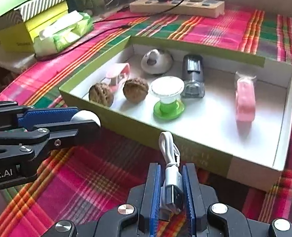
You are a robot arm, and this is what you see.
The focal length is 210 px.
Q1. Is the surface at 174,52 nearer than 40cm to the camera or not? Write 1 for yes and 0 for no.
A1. 1

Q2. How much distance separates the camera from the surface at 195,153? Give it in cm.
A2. 15.3cm.

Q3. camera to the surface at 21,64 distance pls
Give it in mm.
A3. 434mm.

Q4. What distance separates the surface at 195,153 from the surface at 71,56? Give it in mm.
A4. 335mm.

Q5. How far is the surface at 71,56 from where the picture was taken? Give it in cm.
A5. 38.3cm.

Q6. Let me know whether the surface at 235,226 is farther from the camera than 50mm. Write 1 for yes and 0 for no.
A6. 1

